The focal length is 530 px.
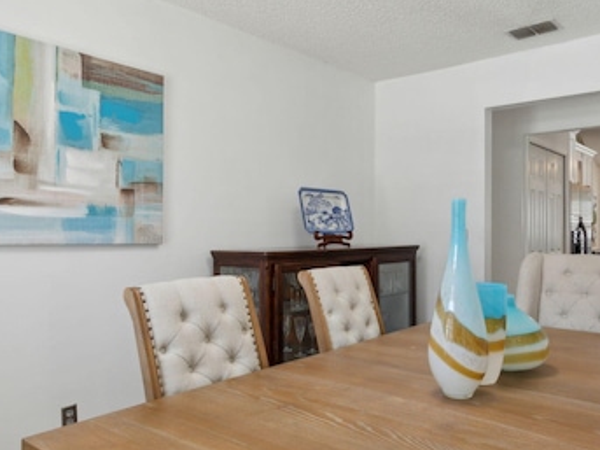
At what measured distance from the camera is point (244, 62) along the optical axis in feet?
10.7

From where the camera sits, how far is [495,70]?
11.8ft

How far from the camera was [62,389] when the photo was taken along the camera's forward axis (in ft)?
8.05

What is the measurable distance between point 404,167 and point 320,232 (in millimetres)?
1076

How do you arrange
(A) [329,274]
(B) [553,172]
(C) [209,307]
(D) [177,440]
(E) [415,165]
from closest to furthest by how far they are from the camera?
(D) [177,440] < (C) [209,307] < (A) [329,274] < (E) [415,165] < (B) [553,172]

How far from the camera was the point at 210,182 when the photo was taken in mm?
3067

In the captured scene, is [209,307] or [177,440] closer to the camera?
[177,440]

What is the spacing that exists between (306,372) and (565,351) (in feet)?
3.01

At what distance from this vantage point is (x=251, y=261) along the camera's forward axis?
2.83 metres

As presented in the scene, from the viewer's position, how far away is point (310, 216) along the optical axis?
3.44 meters

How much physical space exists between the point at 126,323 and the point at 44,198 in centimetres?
71

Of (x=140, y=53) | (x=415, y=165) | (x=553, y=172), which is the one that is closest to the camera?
(x=140, y=53)

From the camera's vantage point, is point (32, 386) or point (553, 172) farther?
point (553, 172)

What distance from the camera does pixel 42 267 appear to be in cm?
239

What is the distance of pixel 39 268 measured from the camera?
2.38 m

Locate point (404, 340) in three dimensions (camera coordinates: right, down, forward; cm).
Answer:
(40, 43, 197)

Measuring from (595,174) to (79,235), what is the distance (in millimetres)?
7792

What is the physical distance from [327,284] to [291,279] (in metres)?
0.83

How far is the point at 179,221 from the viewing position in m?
2.90

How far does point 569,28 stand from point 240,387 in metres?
2.88

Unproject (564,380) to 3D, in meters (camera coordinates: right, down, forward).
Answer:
(0.72, 0.43, 1.42)

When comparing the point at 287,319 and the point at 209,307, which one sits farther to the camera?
the point at 287,319

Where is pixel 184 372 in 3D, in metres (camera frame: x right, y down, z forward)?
(-0.32, 0.41, 1.53)
